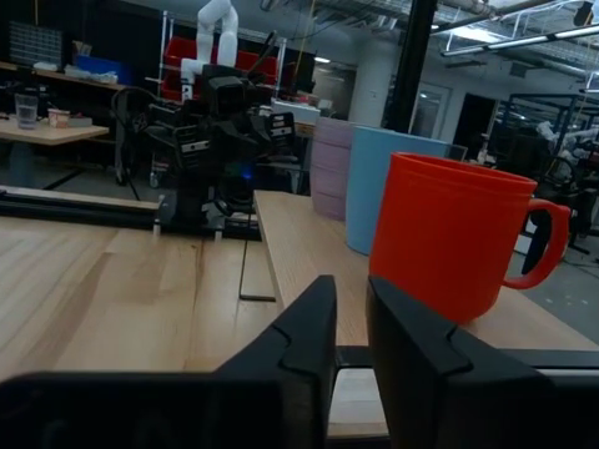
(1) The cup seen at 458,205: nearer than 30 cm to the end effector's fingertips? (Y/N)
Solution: Y
